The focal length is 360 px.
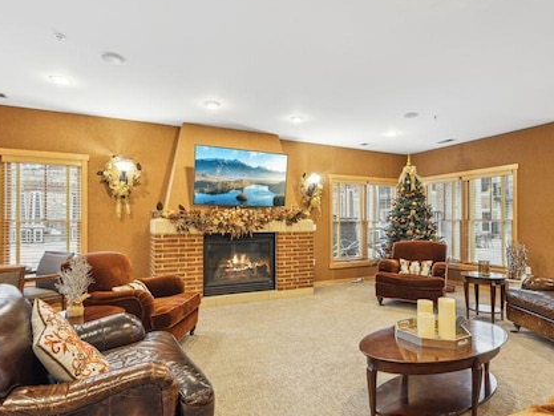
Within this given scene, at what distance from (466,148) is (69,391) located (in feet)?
23.1

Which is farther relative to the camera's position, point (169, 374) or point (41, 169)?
point (41, 169)

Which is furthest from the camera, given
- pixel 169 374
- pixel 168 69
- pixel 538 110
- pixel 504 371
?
pixel 538 110

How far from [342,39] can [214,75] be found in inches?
54.7

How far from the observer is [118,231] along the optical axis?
17.3ft

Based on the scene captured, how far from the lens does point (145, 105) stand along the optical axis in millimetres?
4721

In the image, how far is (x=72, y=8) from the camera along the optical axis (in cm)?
262

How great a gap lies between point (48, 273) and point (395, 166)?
6.50 metres

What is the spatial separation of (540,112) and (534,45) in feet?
7.43

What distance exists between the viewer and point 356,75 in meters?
3.74

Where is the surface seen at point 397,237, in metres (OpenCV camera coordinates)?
(2.20, 0.54, 6.47)

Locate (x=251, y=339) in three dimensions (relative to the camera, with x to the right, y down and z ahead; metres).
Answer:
(-0.26, 1.38, 3.70)

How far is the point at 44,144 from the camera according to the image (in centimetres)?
490

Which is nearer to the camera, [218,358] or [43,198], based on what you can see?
[218,358]

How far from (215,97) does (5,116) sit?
281cm

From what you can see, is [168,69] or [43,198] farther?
[43,198]

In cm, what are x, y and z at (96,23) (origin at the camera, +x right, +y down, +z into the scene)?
(-138, -141, 280)

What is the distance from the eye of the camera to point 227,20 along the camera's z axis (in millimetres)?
2763

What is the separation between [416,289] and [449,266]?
2415mm

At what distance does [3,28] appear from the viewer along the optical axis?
2876mm

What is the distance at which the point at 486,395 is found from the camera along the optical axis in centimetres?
237

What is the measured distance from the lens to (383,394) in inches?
95.1

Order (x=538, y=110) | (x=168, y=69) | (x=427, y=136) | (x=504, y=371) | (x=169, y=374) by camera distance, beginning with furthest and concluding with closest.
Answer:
(x=427, y=136)
(x=538, y=110)
(x=168, y=69)
(x=504, y=371)
(x=169, y=374)
